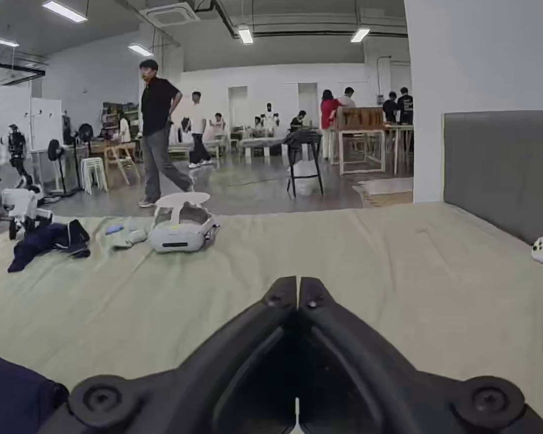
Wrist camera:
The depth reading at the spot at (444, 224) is 822 millimeters.
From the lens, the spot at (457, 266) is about 574 millimeters away.
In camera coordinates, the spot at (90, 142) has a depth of 4340 millimeters.
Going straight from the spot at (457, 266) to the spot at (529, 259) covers 210 millimeters.
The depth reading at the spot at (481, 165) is 766 millimeters.
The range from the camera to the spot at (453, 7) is 770 millimeters.
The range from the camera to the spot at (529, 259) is 510 millimeters.
